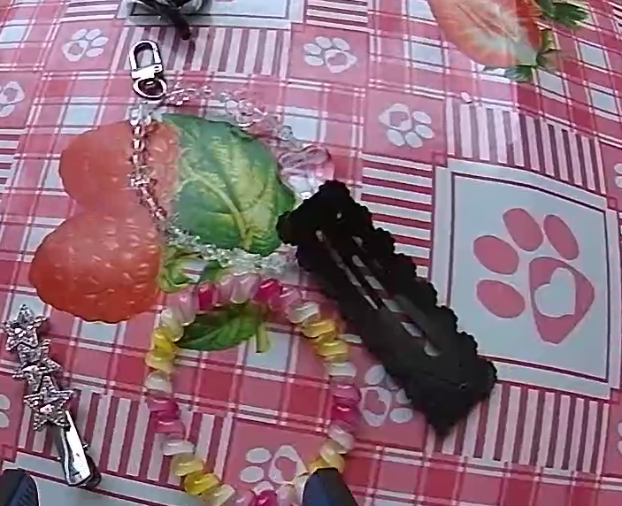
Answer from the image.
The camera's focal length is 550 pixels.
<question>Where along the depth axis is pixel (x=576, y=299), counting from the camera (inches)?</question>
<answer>6.9in</answer>
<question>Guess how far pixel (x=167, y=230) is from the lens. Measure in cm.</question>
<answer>17.5cm</answer>
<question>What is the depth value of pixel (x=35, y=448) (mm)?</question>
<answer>150mm</answer>
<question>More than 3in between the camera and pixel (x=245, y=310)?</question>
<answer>Yep</answer>
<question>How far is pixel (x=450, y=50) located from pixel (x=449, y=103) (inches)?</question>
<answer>1.1in</answer>
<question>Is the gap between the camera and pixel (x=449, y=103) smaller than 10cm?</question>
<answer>Nope</answer>
